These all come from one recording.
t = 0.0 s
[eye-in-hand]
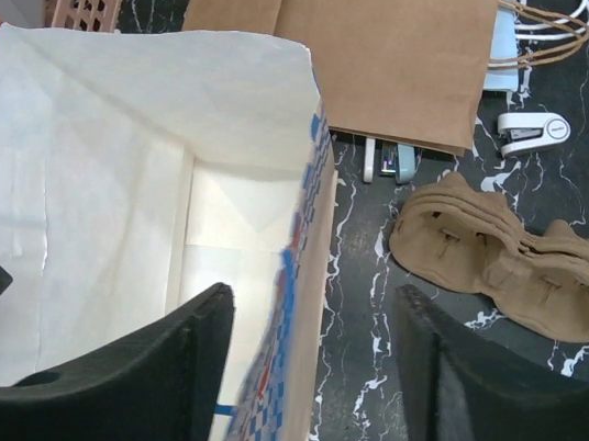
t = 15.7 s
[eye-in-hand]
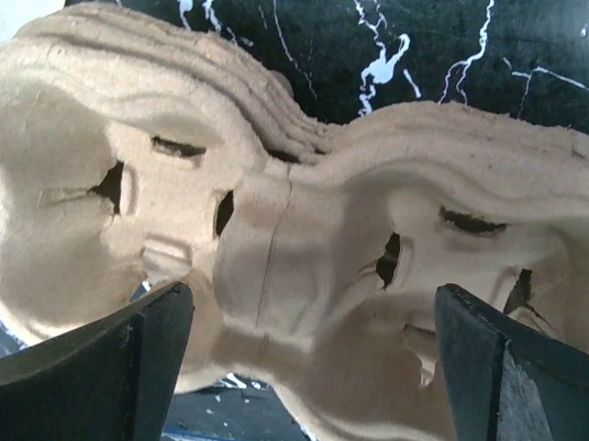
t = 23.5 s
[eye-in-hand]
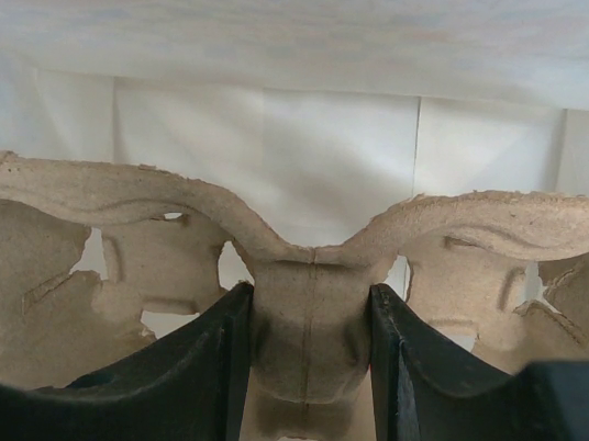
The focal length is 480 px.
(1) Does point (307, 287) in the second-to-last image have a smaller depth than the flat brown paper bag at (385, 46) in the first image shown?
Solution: Yes
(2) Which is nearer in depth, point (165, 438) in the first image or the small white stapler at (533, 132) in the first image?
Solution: point (165, 438) in the first image
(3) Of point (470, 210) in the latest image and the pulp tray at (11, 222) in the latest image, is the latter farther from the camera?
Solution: Yes
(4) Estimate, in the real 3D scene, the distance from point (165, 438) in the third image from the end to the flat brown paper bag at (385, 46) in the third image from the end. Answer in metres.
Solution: 0.441
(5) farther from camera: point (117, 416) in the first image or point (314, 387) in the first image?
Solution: point (314, 387) in the first image
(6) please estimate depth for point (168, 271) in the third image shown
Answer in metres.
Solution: 0.156
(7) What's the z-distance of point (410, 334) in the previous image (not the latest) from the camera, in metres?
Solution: 0.172
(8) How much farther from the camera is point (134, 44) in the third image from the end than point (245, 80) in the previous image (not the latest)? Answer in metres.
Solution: 0.116
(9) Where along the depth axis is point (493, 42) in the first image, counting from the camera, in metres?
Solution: 0.463
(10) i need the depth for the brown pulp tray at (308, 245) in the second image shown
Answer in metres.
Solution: 0.136
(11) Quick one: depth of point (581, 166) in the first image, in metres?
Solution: 0.470
